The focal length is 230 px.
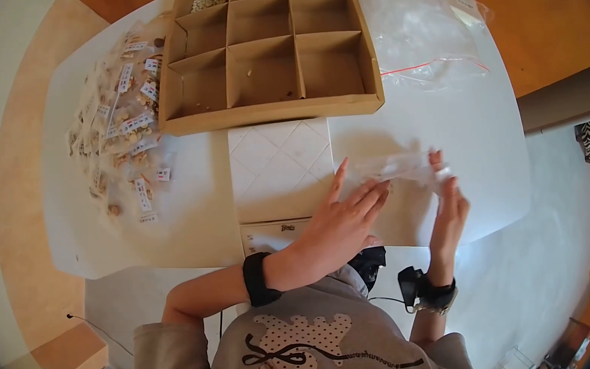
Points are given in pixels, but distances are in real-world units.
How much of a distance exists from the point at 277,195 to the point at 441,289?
0.876 feet

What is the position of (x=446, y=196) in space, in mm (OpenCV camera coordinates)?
(183, 17, 235)

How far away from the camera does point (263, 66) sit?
0.305 m

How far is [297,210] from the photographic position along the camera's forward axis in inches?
11.29

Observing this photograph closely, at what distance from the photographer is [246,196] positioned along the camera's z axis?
28.7 cm

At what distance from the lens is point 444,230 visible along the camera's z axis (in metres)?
0.235

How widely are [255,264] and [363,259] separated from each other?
314 mm

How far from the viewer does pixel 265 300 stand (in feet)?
0.733

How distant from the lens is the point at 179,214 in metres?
0.319

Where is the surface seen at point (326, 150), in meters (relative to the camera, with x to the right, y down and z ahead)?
(0.039, -0.042, 0.282)

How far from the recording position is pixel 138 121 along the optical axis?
0.863ft

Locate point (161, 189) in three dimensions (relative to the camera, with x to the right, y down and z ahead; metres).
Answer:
(-0.203, 0.009, 0.310)

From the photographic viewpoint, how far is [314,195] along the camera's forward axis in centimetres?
28.4

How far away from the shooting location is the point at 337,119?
0.313 metres

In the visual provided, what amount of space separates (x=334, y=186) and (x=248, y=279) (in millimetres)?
144

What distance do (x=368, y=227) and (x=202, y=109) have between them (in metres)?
0.280

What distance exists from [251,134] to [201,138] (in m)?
0.094

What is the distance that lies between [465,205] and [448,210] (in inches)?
1.13
